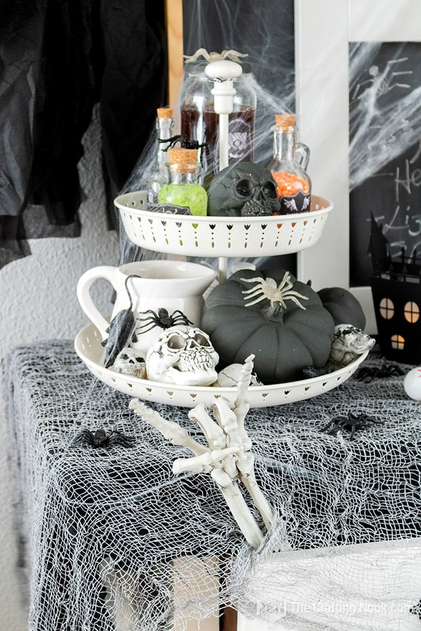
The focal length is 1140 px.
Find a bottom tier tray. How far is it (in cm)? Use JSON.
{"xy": [203, 392], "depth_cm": 105.1}
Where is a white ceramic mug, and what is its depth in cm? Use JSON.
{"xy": [149, 294], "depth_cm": 113.3}
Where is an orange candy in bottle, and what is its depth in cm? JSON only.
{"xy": [290, 167], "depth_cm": 116.9}
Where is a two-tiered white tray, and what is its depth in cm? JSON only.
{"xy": [213, 247], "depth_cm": 110.2}
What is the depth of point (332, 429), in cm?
108.1
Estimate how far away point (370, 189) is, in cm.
138.5
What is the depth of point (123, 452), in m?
1.043
